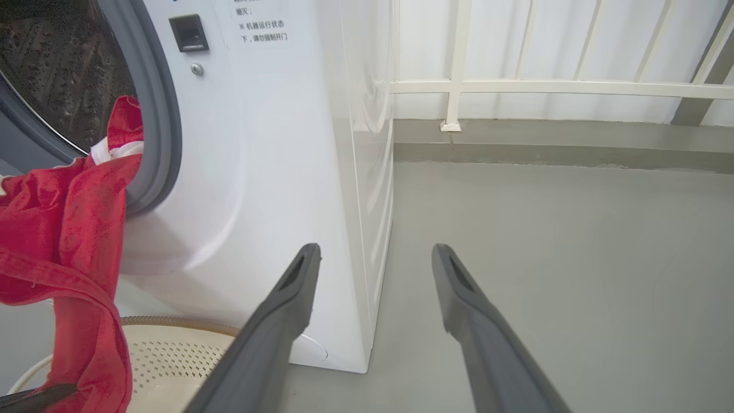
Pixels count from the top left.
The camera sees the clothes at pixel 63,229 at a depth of 269 mm.
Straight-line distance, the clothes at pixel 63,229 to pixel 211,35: 251 mm.
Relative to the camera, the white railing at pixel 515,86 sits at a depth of 978 mm.
